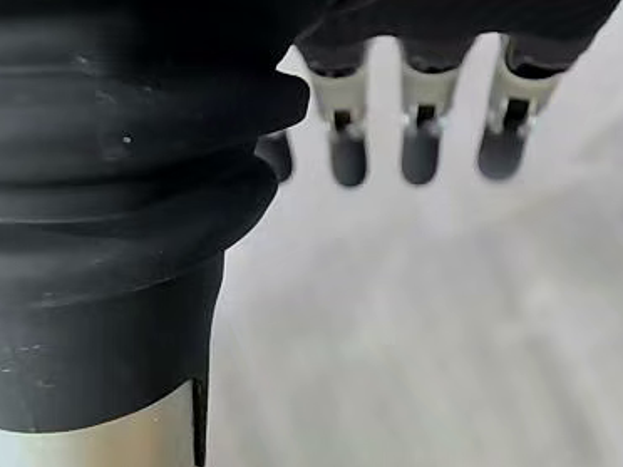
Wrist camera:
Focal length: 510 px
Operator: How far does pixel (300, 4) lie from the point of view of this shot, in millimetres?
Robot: Maybe 61mm.
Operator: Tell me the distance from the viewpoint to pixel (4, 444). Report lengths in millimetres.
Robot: Around 73mm.
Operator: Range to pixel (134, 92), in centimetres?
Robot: Around 5.4cm.
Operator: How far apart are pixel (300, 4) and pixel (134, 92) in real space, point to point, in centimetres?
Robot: It comes to 2.3cm.
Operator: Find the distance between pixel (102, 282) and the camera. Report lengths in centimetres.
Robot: It's about 6.1cm away.
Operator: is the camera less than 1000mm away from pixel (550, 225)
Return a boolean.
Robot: True
